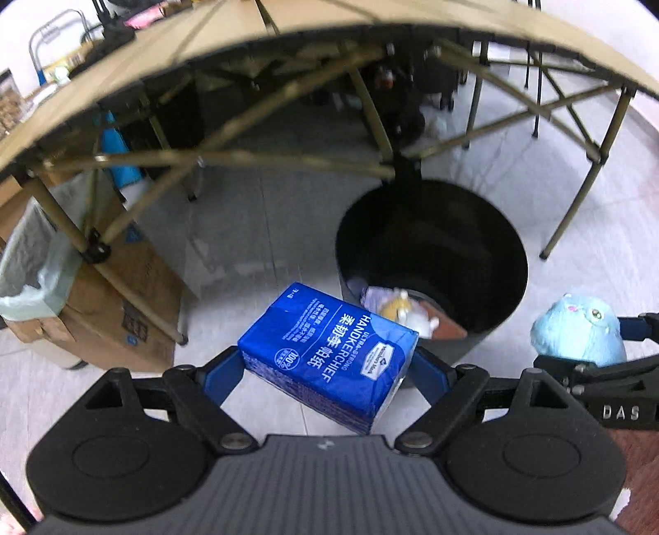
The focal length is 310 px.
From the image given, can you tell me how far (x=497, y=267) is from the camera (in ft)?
1.170

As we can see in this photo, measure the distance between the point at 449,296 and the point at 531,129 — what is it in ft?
2.966

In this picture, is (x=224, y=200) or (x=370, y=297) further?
(x=224, y=200)

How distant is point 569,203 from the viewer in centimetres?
68.6

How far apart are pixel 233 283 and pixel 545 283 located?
0.695 metres

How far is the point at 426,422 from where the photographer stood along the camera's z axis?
0.068m

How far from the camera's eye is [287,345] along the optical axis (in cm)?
13.0

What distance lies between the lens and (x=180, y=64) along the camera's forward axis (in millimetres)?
123

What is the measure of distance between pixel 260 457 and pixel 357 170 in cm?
29.7

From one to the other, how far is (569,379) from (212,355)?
567mm

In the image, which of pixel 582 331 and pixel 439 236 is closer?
pixel 582 331

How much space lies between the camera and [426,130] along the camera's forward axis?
870mm

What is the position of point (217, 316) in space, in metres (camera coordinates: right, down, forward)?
(-0.226, 0.083, 0.599)

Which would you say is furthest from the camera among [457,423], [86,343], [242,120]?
[86,343]

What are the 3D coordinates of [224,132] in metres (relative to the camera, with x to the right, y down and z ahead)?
(-0.094, -0.131, 0.249)

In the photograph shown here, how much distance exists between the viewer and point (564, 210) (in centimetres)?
67.5

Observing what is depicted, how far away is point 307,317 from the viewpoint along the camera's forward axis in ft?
0.465

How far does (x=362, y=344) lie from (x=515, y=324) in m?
0.545

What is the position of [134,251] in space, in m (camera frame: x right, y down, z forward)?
(-0.340, -0.044, 0.465)

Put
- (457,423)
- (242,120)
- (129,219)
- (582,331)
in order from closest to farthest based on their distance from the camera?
1. (457,423)
2. (582,331)
3. (242,120)
4. (129,219)

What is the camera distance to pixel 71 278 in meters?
0.294

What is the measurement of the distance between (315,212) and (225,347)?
1.223 feet
